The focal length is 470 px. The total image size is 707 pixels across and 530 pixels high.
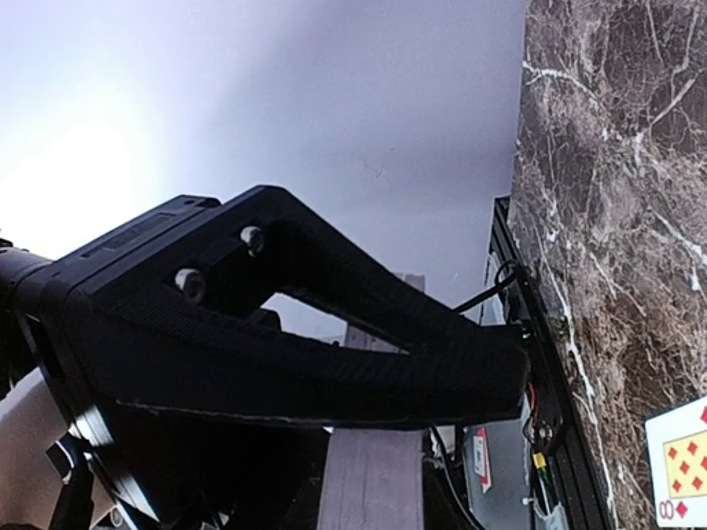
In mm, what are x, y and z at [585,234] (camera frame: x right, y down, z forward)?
(166, -22, 309)

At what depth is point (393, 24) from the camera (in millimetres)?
433

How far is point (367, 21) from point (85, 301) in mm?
442

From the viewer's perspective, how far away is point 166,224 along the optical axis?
106 millimetres

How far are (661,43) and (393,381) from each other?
223mm

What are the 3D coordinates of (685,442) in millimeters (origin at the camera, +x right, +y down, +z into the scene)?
(163, 89, 181)

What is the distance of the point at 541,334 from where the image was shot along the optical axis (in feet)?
1.332

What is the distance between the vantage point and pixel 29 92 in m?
0.469

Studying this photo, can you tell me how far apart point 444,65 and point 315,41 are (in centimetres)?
13.7

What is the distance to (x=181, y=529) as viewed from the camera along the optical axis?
11.1 centimetres

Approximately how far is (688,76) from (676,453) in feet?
0.611

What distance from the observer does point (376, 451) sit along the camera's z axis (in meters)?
0.076

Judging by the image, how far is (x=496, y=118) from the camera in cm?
49.7

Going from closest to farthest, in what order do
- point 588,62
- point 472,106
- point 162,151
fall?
point 588,62 → point 472,106 → point 162,151

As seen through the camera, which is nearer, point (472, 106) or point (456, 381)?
point (456, 381)

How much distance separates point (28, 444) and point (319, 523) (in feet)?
0.291

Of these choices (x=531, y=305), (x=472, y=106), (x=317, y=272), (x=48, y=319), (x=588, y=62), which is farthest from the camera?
(x=472, y=106)

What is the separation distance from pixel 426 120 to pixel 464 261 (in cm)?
21.5

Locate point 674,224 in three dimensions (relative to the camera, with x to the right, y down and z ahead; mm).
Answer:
(160, -20, 196)

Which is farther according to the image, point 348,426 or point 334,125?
point 334,125

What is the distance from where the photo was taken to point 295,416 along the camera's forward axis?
7.7 cm

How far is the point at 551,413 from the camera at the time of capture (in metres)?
0.361

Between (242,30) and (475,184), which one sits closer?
(242,30)
